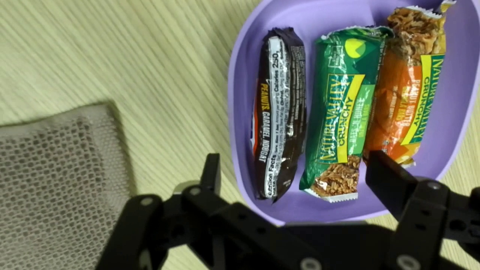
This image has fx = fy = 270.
Q1. How wide is the dark brown bar near x=279, y=112 where the fingers would close on it?
A1. Around 37 mm, I'd say.

Q2. Quick one: depth of the orange peanut butter bar near x=401, y=90?
A2. Maybe 192 mm.

Q3. What would a ruler say the dark brown bar near x=279, y=112 is, lengthwise?
A3. 126 mm end to end.

Q4. Let me know the depth of the purple tray.
A4. 197 mm from the camera.

